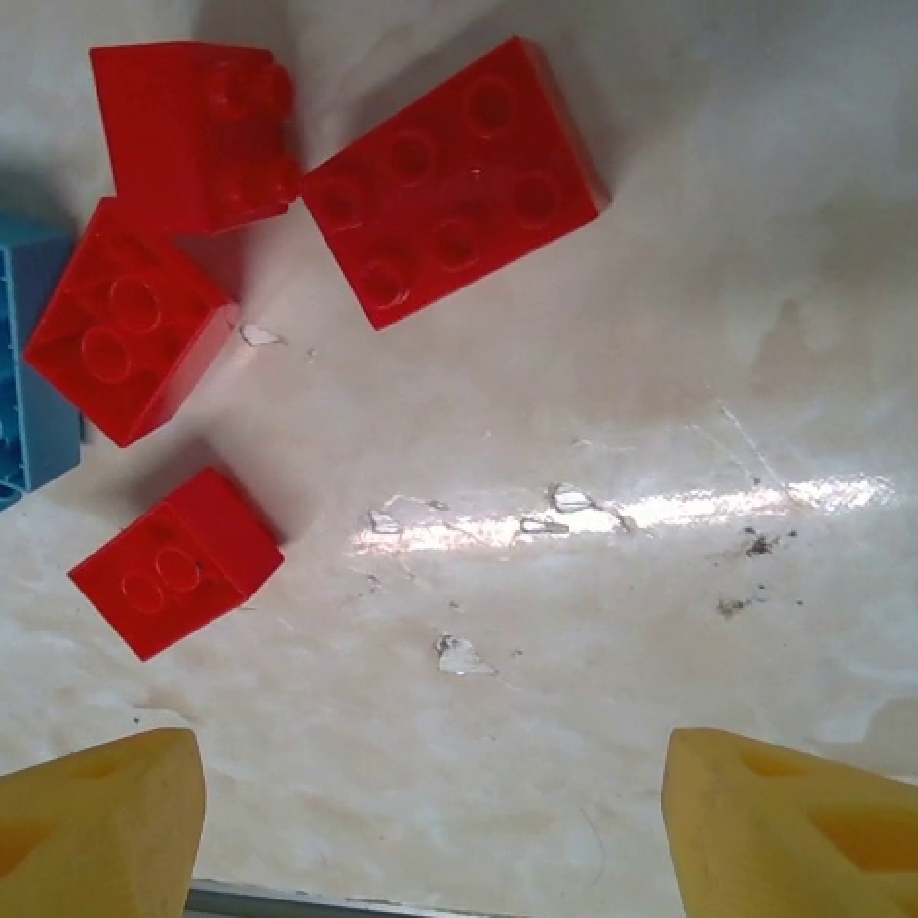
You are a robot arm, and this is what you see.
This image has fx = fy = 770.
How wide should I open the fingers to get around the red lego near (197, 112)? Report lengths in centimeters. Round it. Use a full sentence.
Side to side, the width of the red lego near (197, 112) is about 3 centimeters.
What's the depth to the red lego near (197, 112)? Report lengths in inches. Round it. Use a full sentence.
The range from the camera to the red lego near (197, 112) is 5 inches.
